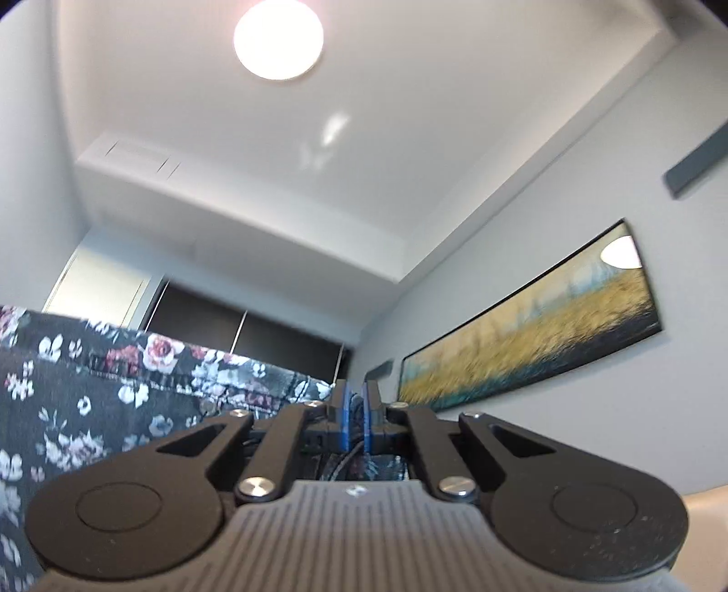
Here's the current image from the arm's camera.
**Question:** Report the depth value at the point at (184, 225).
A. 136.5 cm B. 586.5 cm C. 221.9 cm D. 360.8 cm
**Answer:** C.

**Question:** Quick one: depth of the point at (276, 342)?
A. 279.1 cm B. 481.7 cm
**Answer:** A.

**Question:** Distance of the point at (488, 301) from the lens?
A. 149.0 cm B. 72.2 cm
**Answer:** A.

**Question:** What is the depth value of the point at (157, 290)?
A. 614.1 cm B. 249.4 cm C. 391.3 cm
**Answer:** B.

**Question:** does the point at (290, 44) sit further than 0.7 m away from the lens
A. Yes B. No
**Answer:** A.

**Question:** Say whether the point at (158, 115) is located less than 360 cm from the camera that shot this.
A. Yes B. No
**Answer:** A.

